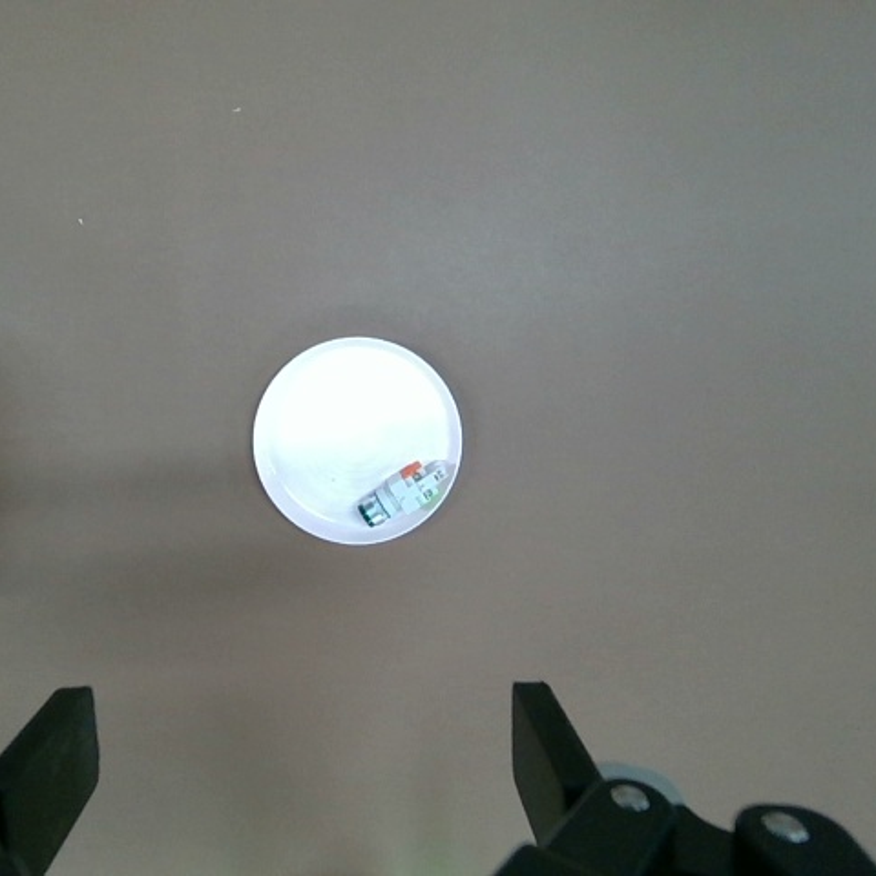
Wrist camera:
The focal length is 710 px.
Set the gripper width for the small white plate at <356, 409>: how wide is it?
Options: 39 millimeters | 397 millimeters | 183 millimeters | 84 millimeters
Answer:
183 millimeters
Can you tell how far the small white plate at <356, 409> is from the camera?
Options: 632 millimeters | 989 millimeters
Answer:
632 millimeters
